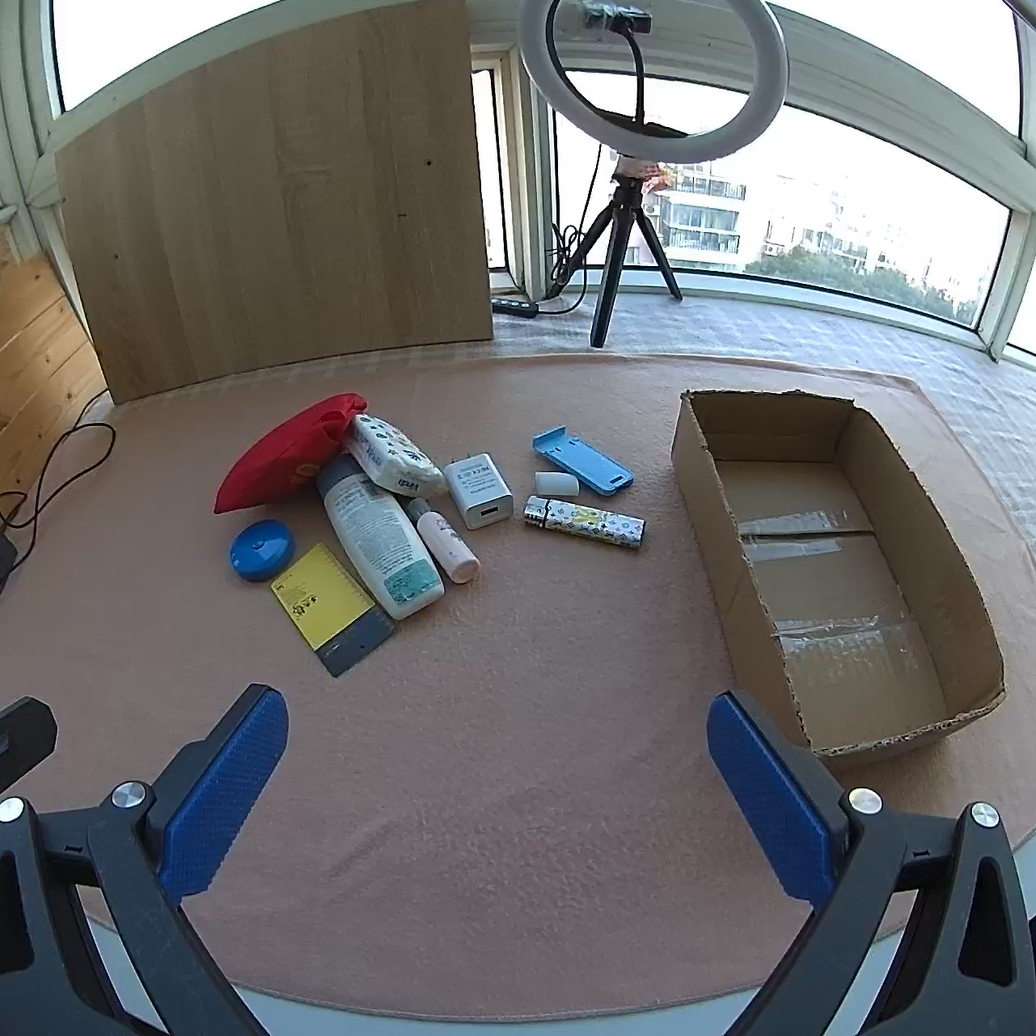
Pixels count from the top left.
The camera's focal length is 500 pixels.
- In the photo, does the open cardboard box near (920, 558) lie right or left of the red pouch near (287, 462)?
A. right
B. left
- A. right
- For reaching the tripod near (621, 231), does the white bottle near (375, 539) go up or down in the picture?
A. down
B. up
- B. up
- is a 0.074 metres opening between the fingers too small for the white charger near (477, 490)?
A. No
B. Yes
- A. No
